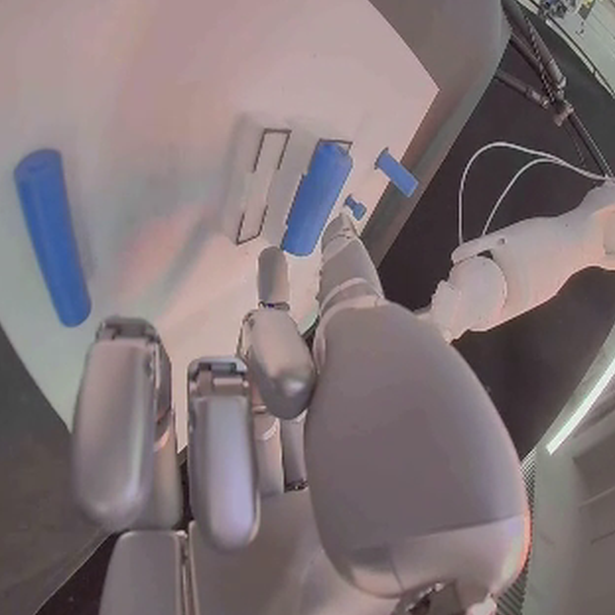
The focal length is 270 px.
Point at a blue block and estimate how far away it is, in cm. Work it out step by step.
Pixel: (318, 194)
Opposite edges: (298, 190), (334, 206)
Size in the image = √((334 - 298)² + (206 - 190)²) = 39 px
Actual size ≈ 2.3 cm
Depth = focal length · actual size / size in the image = 270 · 2.3 / 39 = 15.9 cm
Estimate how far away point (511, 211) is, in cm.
56.8
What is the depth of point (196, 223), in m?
0.119
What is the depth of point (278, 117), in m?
0.117
